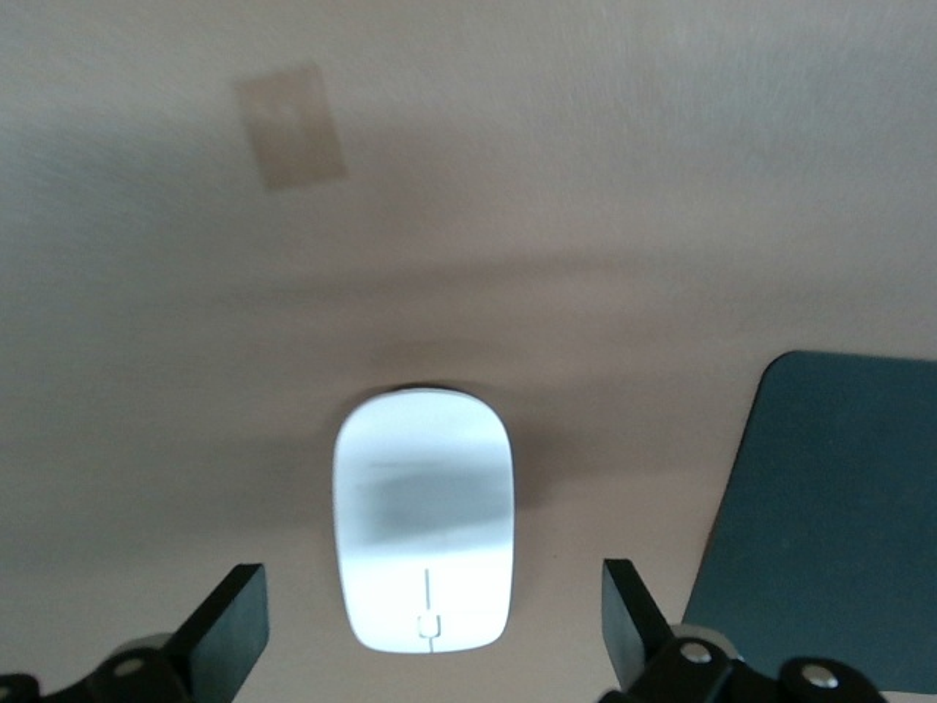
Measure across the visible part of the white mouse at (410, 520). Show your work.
Real size ≈ 5.9 cm
Edge pixels: (336, 520), (513, 520)
Size in pixels = 513 - 336 = 177 px
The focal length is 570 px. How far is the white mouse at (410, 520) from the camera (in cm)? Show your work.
Depth = focal length × real size / size in pixels = 570 × 5.9 / 177 = 19.0 cm
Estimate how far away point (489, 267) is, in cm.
17.2
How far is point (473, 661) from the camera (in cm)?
23.5
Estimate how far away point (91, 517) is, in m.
0.197
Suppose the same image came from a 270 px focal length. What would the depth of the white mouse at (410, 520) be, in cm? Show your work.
Depth = focal length × real size / size in pixels = 270 × 5.9 / 177 = 9.0 cm
